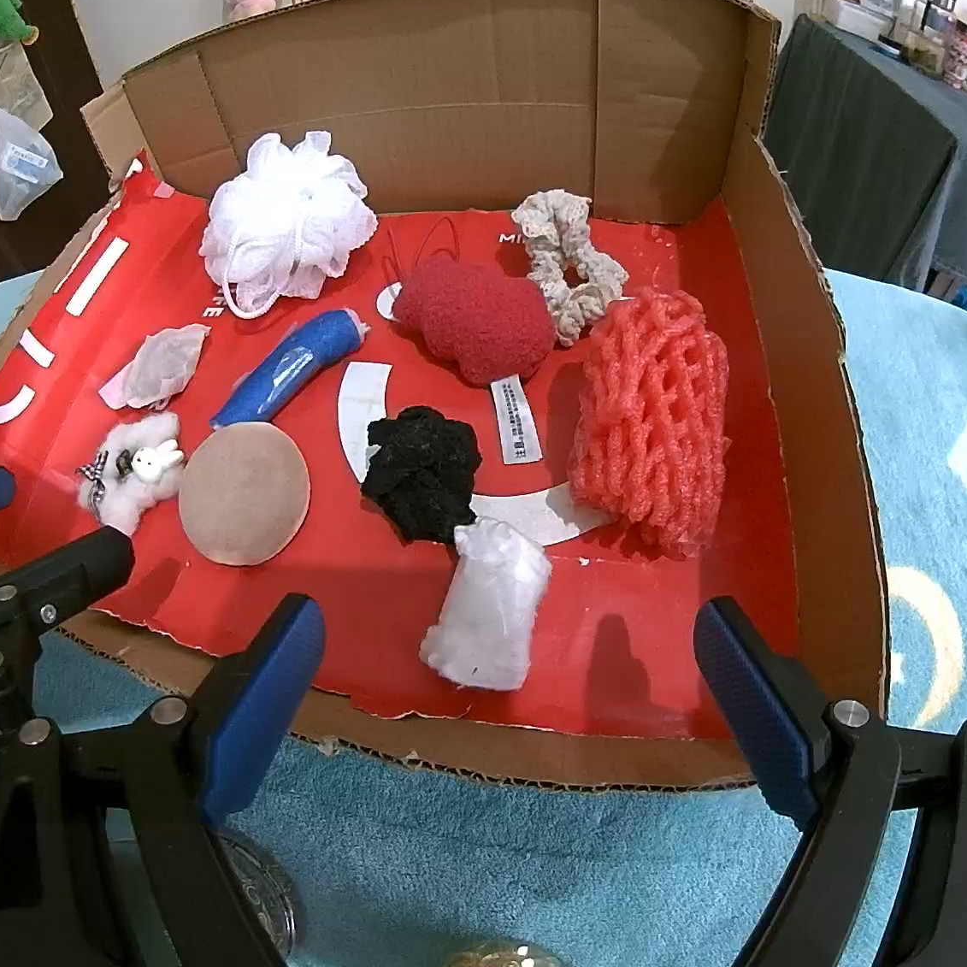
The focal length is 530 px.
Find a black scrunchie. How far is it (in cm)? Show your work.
Location: (424, 474)
Edge pixels: (366, 468), (473, 482)
Size in the image = sqrt((473 - 366)**2 + (482 - 468)**2) = 108 px
Physical size ~ 3.4 cm
Distance = focal length * physical size / size in the image = 530 * 3.4 / 108 = 16.7 cm
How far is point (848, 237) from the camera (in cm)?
62.9
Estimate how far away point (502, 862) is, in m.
0.12
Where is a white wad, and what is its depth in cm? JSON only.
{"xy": [489, 614], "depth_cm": 14.4}
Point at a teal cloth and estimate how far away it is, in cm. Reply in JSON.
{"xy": [956, 512], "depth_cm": 17.1}
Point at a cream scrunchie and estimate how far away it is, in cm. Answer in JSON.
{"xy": [565, 255], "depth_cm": 22.7}
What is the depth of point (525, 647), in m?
0.14
